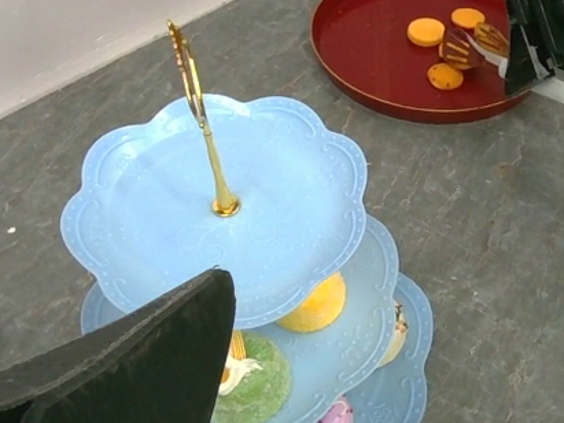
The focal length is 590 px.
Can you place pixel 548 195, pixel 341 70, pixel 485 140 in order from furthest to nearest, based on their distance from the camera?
pixel 341 70 > pixel 485 140 > pixel 548 195

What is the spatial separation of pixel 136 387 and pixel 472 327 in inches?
16.88

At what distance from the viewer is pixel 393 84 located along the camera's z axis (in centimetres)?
67.8

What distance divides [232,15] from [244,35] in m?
0.045

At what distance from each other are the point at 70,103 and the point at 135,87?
0.069 m

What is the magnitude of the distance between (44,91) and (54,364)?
0.694 m

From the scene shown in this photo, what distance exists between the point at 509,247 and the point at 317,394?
0.856 feet

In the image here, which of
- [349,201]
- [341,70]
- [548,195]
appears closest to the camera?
[349,201]

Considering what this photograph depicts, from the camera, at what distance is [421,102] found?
25.69 inches

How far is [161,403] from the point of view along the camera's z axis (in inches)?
4.40

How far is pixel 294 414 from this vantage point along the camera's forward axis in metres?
0.359

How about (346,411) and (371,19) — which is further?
(371,19)

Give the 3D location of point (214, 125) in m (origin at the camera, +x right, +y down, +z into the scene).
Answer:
(-0.037, -0.050, 0.358)

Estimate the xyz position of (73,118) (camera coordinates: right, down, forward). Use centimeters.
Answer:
(-21.8, -10.0, 69.9)

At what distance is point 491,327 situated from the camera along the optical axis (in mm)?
481

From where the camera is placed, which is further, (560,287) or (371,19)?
(371,19)

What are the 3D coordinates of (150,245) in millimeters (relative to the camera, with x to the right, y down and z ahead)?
(-63, 17, 316)

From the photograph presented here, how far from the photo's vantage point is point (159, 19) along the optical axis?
2.580 ft

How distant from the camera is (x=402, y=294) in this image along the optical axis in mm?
495

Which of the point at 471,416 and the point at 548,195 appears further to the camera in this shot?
the point at 548,195

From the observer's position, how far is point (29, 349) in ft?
1.738

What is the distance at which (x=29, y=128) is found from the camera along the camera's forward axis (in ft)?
2.280

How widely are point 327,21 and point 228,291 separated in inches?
25.72
